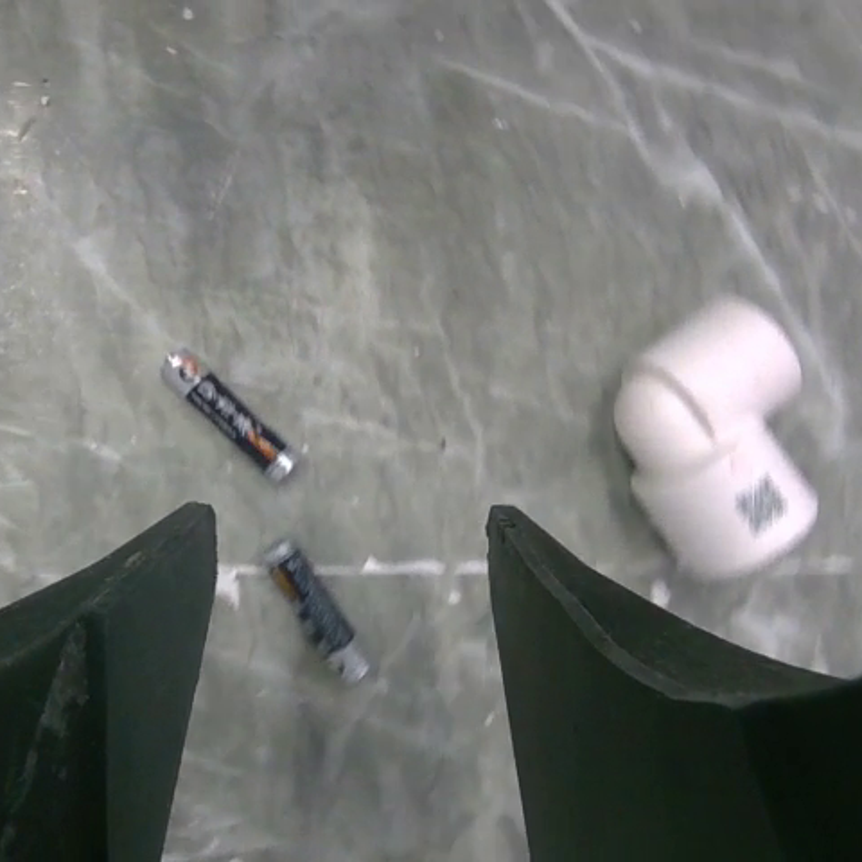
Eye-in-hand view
(1) how much further forward from the fingertips to the white pipe fitting
(A) 0.6 cm
(B) 1.3 cm
(C) 2.8 cm
Solution: C
(2) What direction, left or right, puts the gripper in line with the white pipe fitting?
(A) right
(B) left
Solution: A
